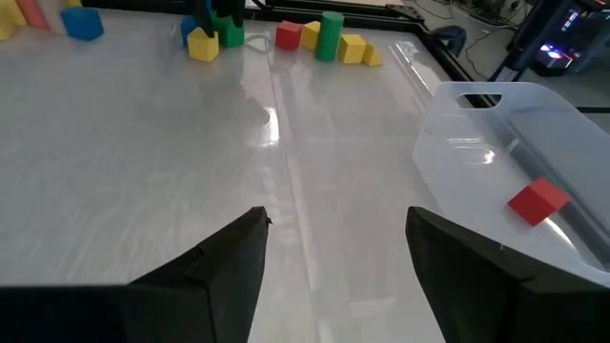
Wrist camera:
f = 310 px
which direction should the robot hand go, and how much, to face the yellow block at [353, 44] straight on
Move 6cm right and 7cm up.

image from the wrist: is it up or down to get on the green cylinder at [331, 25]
It has to go up to point at the green cylinder at [331, 25].

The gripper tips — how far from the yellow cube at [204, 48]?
38cm.

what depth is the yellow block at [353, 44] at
The camera is 46cm from the yellow block at [353, 44].

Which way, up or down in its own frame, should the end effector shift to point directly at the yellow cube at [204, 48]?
To aim directly at the yellow cube at [204, 48], the end effector must shift, in its own frame, up.

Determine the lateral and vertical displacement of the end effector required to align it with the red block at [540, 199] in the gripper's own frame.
In the gripper frame, pointing the fingers straight at the red block at [540, 199] calls for a shift of 21cm right and 7cm down.

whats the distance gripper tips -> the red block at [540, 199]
27cm away.

